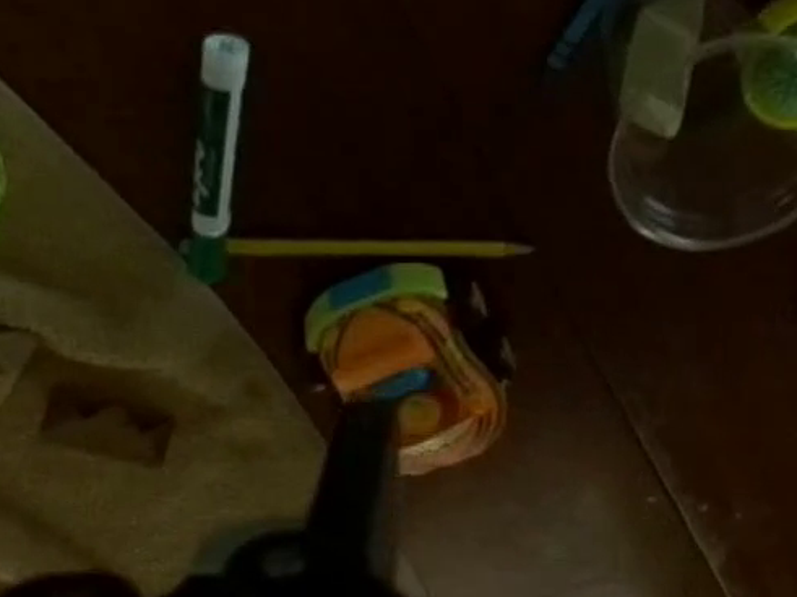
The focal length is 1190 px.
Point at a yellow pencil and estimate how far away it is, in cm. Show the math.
Pixel: (463, 250)
Opposite edges: (228, 247), (531, 251)
Span in pixels = √((531 - 228)² + (251 - 247)²) = 303 px
Real span ≈ 14.9 cm
Depth = focal length × real span / span in pixels = 1190 × 14.9 / 303 = 58.5 cm
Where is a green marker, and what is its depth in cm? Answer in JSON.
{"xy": [224, 51], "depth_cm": 49.0}
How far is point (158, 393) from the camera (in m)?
0.61
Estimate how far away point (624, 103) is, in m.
0.49
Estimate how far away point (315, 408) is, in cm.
64.8
